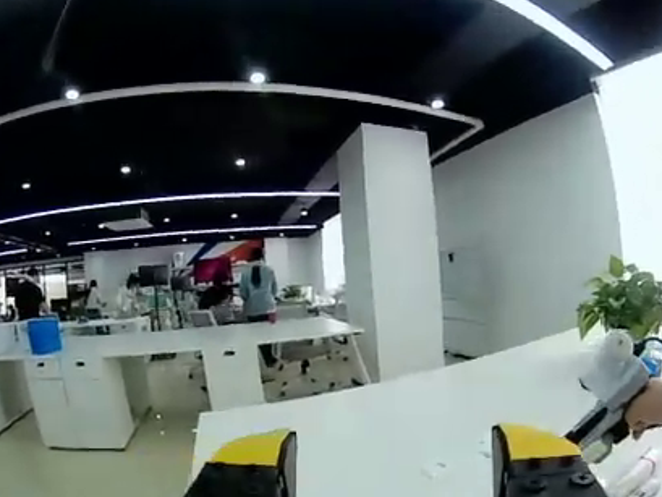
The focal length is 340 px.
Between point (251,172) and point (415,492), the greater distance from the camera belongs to point (251,172).
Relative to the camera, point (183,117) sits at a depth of 303 centimeters.
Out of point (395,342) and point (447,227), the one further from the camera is point (447,227).
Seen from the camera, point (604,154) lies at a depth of 206 centimeters.
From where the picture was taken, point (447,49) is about 222 centimeters away.
